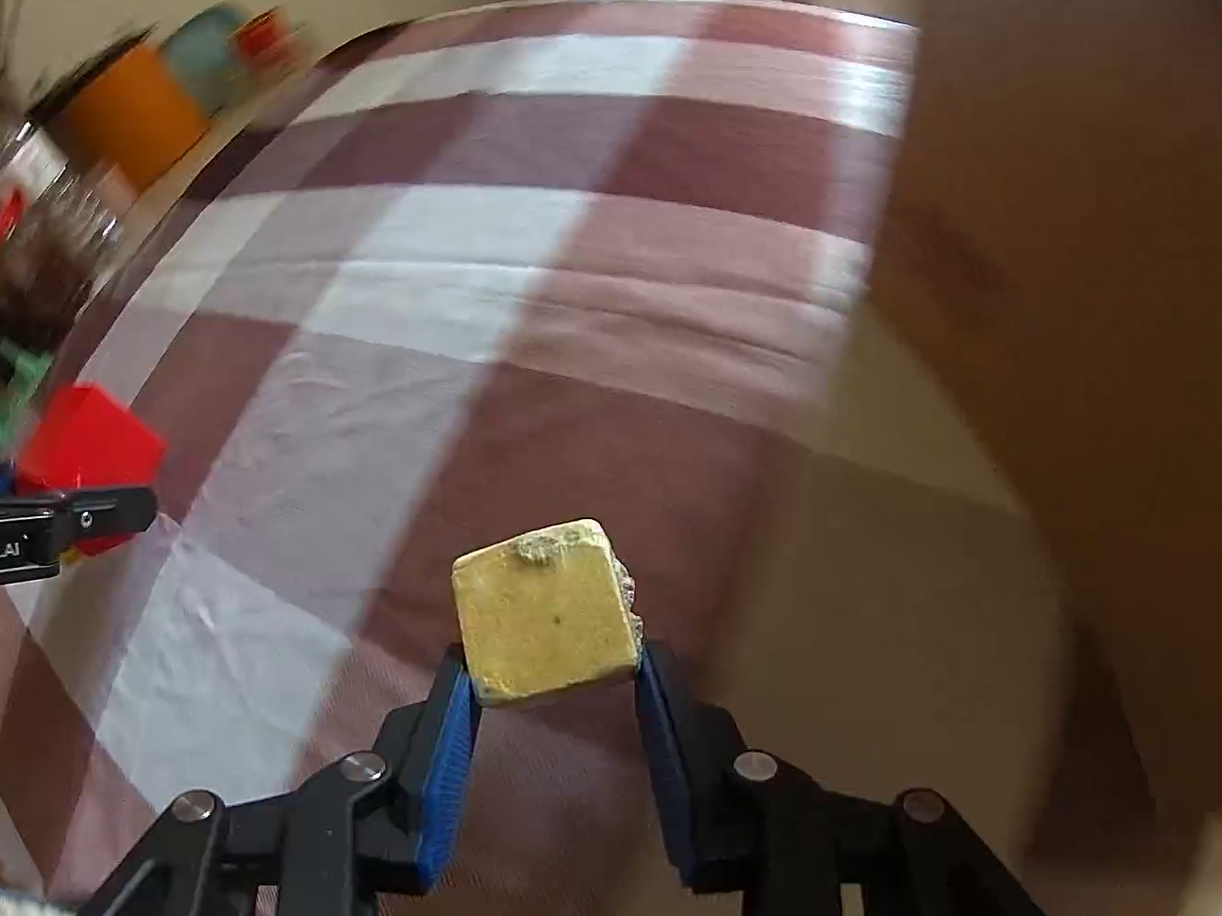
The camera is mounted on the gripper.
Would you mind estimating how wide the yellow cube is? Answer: 0.034 meters.
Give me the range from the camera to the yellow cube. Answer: 0.106 meters.
